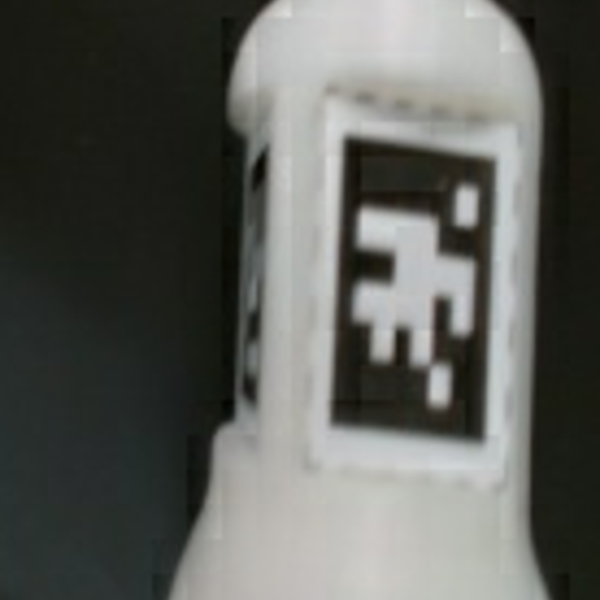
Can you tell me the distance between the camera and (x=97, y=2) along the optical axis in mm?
121

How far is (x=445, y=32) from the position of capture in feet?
0.285

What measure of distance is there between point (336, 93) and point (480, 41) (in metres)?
0.019

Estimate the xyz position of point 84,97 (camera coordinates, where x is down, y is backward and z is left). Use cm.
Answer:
(-2.1, -12.2, 3.9)

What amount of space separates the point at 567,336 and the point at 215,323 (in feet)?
0.216

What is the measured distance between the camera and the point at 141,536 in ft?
0.420

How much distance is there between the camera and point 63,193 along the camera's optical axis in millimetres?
122

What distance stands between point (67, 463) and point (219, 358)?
0.100 ft

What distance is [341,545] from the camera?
0.270 feet

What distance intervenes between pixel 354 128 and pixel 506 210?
20 millimetres

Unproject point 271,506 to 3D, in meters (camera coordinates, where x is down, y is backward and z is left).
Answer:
(0.014, -0.085, 0.004)

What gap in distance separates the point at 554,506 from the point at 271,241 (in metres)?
0.074

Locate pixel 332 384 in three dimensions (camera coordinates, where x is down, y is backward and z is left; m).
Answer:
(0.006, -0.085, -0.004)

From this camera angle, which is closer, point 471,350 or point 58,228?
point 471,350

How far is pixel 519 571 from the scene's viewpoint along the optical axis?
0.287ft

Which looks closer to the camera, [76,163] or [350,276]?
[350,276]

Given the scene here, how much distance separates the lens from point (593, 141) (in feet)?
0.426

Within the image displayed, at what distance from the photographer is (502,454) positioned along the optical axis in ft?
0.288

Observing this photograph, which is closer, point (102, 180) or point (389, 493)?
point (389, 493)

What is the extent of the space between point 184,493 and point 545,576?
0.070 meters

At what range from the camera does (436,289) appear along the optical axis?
0.087m
